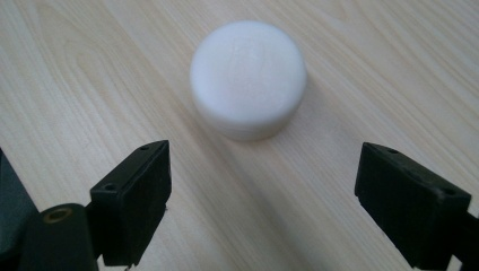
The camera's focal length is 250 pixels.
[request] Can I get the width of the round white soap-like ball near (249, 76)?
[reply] roughly 6.4 cm
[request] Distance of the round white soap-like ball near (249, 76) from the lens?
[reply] Its depth is about 12.8 cm.
